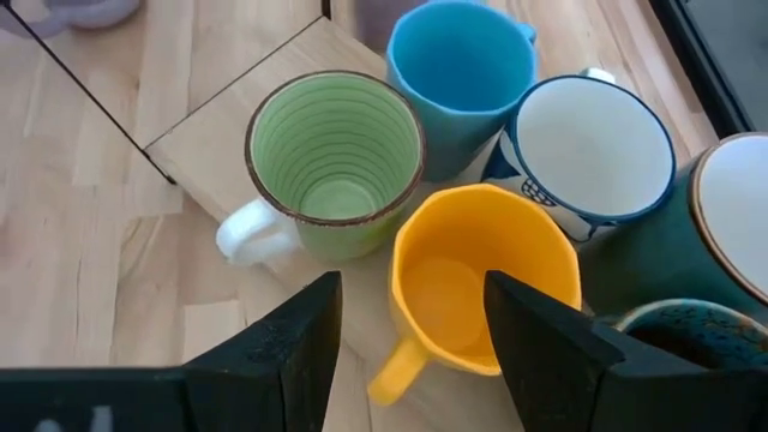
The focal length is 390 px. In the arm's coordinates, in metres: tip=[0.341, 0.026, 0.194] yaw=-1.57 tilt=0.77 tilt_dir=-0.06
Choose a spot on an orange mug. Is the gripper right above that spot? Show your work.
Orange mug: at (473, 282)
Going straight down, the gripper lands at: (394, 324)
Error right in the picture ≈ 0.060 m
Error up in the picture ≈ 0.039 m
Picture right, in the arm's axes = (cos(yaw), sin(yaw)) = (cos(-1.57), sin(-1.57)) = (0.001, -1.000)
Picture up, in the arm's axes = (-sin(yaw), cos(yaw)) = (1.000, 0.001)
Move = error right × picture right + error up × picture up = 0.060 × (0.001, -1.000) + 0.039 × (1.000, 0.001) = (0.039, -0.060) m
New position = tip + move = (0.341, 0.026) + (0.039, -0.060) = (0.380, -0.034) m
Length of the move = √(0.039² + (-0.060)²) = 0.072 m
Lined up (within 0.02 m)? 0.072 ≥ 0.02, so no
